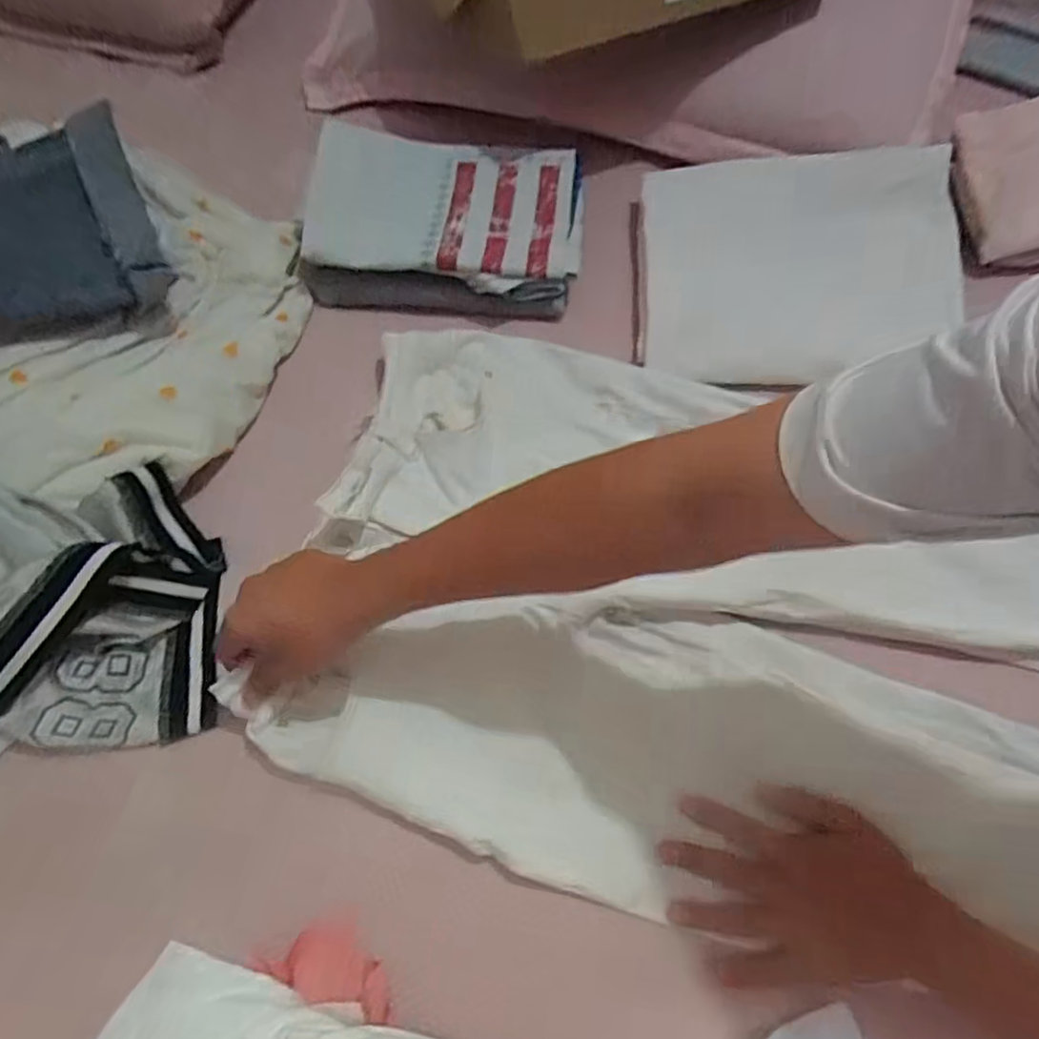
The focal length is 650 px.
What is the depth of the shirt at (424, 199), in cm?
63.6
